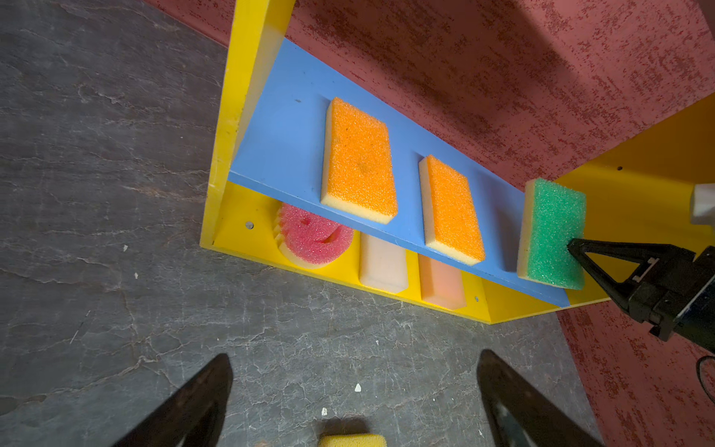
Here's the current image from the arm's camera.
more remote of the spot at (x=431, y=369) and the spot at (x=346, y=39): the spot at (x=346, y=39)
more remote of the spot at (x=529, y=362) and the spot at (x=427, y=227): the spot at (x=529, y=362)
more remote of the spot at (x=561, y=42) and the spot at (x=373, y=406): the spot at (x=561, y=42)
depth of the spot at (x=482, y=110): 566 millimetres
